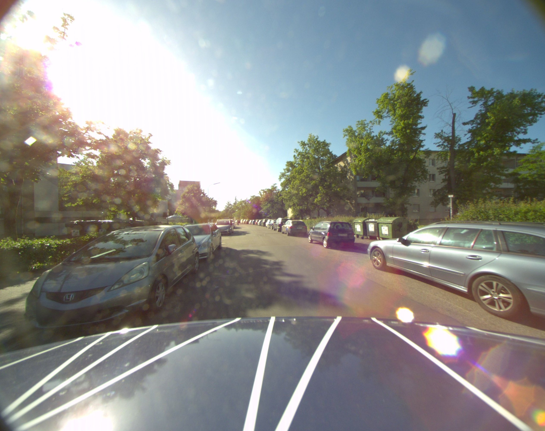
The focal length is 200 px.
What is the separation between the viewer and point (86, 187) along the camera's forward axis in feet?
51.9

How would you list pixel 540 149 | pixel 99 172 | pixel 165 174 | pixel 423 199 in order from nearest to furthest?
1. pixel 99 172
2. pixel 165 174
3. pixel 540 149
4. pixel 423 199

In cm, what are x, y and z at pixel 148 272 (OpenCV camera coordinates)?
(-210, 96, 330)

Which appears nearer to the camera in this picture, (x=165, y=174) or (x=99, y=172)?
(x=99, y=172)

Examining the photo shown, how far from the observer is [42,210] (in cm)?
1911

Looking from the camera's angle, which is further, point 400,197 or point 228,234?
point 400,197

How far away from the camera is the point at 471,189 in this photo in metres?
19.5

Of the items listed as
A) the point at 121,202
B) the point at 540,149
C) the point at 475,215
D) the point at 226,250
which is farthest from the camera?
the point at 540,149

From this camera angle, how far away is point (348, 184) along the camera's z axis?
3542cm

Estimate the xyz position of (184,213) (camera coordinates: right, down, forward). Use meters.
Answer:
(-15.27, -0.27, 34.06)

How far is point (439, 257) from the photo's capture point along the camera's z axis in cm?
394

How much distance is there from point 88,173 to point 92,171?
715 mm

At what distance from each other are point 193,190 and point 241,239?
738 inches

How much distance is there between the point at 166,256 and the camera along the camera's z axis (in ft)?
12.7

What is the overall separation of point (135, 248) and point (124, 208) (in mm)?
15928

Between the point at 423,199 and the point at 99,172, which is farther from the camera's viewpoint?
the point at 423,199

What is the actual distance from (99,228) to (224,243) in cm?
896

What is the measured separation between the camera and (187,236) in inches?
233

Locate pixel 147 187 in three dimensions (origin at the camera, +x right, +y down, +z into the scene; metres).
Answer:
(-11.45, -2.57, 18.10)

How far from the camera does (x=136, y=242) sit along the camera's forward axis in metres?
4.00

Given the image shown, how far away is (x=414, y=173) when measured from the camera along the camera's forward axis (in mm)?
28130

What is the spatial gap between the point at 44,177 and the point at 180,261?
366 inches

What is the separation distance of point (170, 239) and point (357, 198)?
33516 mm
